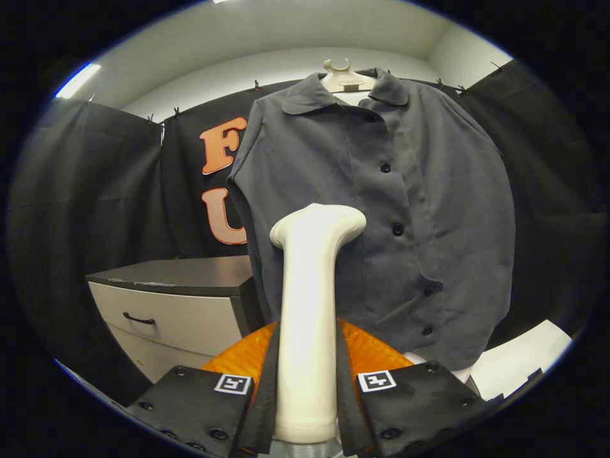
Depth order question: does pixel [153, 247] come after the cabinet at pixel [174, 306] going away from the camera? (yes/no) Yes.
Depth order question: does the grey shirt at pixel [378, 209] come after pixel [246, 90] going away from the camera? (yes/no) No.
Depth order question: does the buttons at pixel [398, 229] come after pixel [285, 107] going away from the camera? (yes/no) No.
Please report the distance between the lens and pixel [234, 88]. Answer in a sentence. Pixel [234, 88] appears at a camera distance of 106.9 centimetres.
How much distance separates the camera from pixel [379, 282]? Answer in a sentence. Pixel [379, 282] sits 25.5 centimetres from the camera.
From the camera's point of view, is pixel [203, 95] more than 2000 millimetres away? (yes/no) No.
